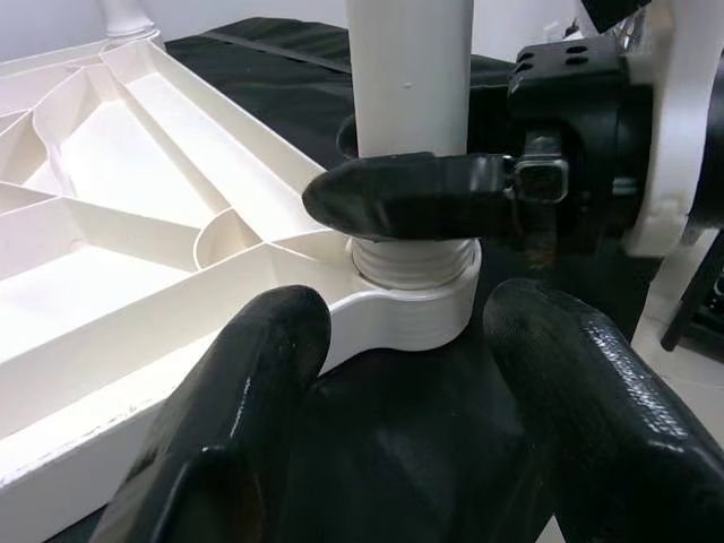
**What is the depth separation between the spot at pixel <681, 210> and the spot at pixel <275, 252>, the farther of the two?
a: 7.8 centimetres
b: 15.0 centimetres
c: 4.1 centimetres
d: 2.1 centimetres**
c: 4.1 centimetres

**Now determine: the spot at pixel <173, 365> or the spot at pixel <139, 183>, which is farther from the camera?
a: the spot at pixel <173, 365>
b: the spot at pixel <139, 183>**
b: the spot at pixel <139, 183>

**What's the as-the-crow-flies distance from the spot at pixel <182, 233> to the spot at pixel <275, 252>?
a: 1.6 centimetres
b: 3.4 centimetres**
b: 3.4 centimetres

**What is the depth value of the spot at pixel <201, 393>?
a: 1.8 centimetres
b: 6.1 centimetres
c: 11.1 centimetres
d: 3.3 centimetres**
b: 6.1 centimetres

